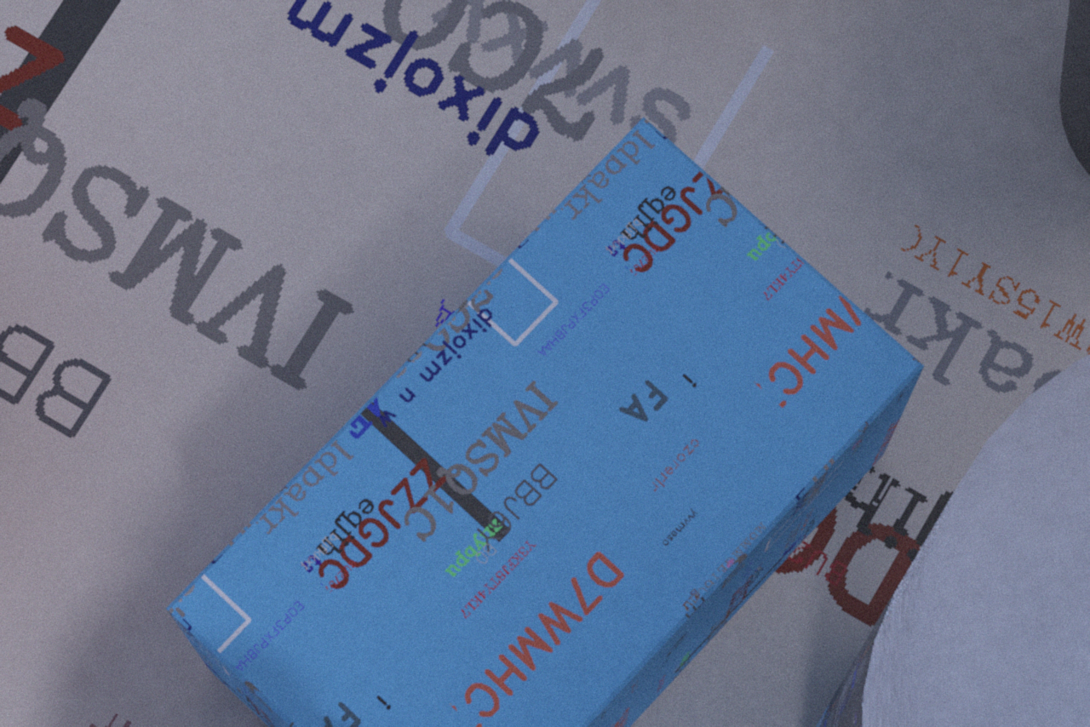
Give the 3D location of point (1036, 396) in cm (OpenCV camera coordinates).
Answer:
(6.1, 0.4, 41.4)

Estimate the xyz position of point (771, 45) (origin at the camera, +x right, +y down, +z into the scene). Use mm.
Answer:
(46, -64, 671)

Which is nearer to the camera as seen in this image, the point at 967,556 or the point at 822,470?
the point at 967,556

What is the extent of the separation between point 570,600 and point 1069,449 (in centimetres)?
18.3

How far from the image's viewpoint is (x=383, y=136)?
0.667m

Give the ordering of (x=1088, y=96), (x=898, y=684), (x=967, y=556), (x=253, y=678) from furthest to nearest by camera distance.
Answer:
1. (x=1088, y=96)
2. (x=253, y=678)
3. (x=898, y=684)
4. (x=967, y=556)

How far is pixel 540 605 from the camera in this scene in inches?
22.32

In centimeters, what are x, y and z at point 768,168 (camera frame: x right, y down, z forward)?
(4.5, -3.9, 66.5)

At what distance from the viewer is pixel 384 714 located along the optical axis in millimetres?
563

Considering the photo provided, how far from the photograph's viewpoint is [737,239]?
582 millimetres

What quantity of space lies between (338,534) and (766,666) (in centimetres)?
11.0

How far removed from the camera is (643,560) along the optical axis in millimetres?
569

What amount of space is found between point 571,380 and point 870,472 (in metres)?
0.096

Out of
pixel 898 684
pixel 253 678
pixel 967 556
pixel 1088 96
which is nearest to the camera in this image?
pixel 967 556

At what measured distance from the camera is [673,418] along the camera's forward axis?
57.5 cm

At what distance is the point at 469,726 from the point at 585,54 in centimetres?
16.6

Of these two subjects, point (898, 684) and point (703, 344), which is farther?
point (703, 344)

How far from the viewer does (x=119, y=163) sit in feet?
2.184

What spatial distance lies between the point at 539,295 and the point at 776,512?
56mm

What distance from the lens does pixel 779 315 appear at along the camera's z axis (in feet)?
1.899

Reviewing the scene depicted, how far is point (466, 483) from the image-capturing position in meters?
0.572

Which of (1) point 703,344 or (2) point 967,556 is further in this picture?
(1) point 703,344

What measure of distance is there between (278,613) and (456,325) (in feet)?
0.194
